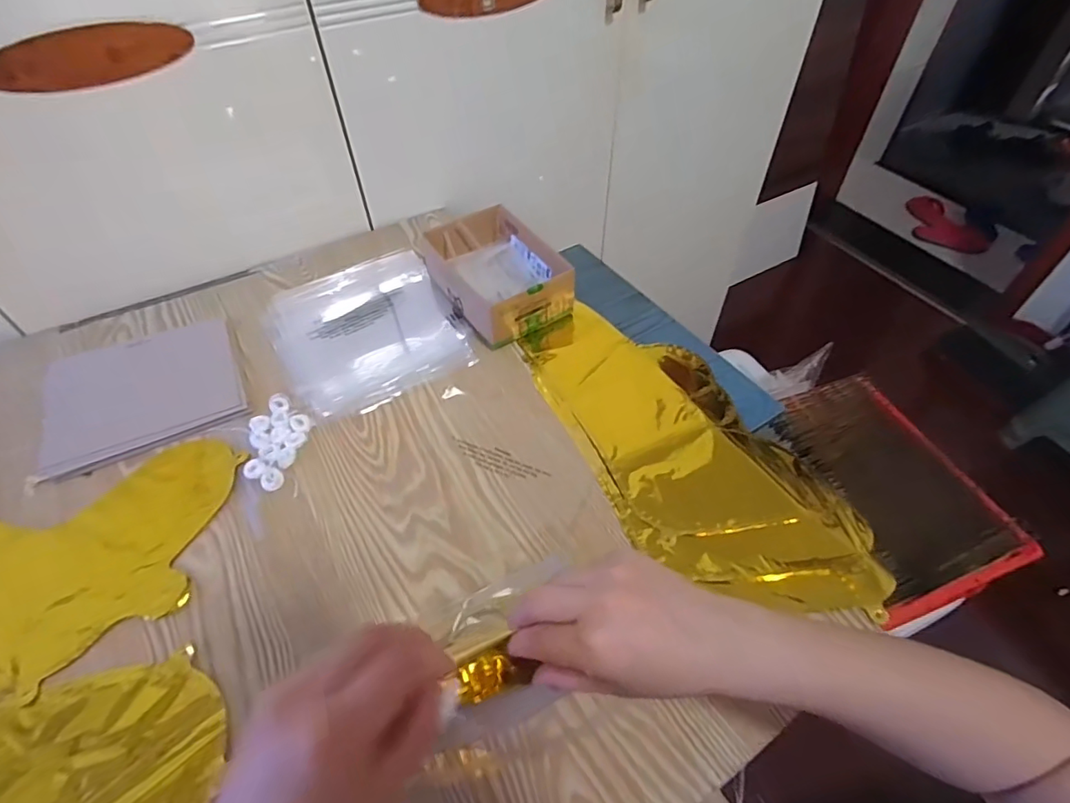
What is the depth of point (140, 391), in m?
0.596
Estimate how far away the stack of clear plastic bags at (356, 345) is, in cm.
67.8
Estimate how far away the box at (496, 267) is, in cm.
68.4
